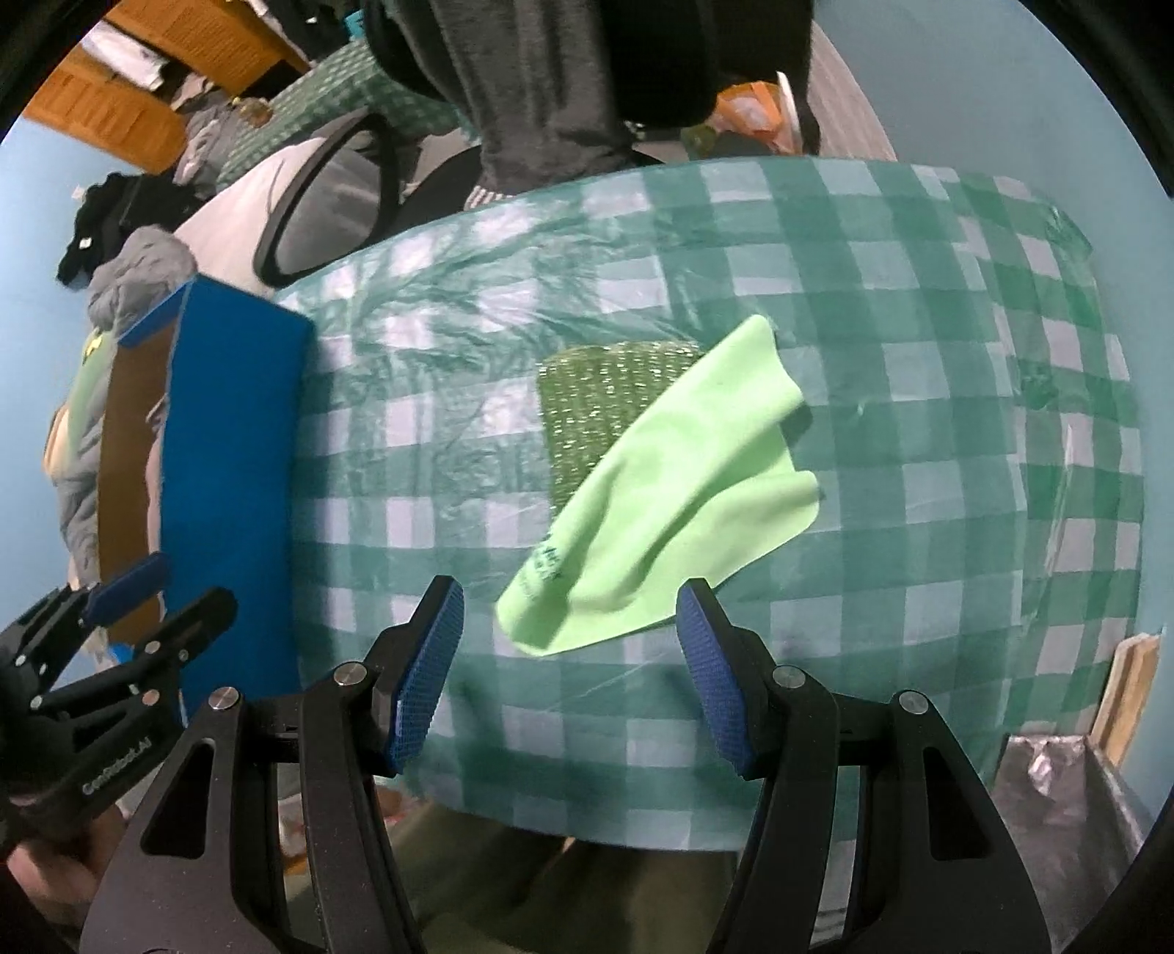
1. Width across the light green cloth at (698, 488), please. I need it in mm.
78 millimetres
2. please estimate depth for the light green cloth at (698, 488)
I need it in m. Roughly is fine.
0.18 metres
